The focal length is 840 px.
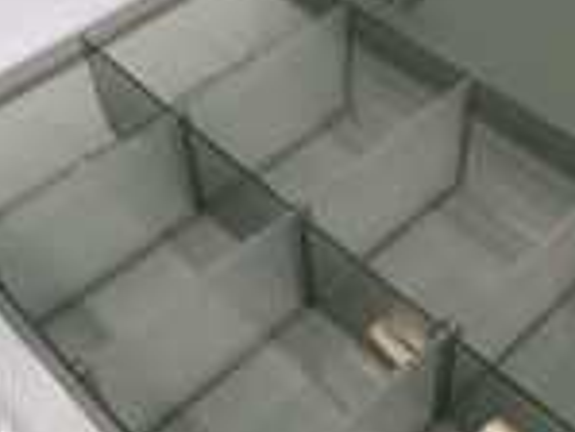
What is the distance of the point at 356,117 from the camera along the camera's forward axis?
0.277 m

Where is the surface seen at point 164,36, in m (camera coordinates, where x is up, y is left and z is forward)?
(0.056, 0.039, 0.268)

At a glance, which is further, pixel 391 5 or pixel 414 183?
pixel 391 5

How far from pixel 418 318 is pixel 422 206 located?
6.9cm

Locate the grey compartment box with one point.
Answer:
(368,264)

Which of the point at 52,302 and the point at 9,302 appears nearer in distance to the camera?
the point at 9,302

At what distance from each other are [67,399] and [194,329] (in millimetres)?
48

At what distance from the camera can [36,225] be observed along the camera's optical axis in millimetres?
214

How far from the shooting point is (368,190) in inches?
8.76

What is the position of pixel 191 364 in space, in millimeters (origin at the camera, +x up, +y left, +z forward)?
(-37, 24, 207)

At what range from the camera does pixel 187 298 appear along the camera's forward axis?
0.190 meters

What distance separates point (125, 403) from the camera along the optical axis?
0.195 m

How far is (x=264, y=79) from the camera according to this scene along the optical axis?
24.5cm

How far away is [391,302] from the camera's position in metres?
0.193

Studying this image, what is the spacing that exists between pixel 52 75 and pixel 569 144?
0.488ft

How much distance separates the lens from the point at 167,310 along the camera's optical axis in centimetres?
18.7

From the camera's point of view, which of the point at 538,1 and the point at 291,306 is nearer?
the point at 291,306
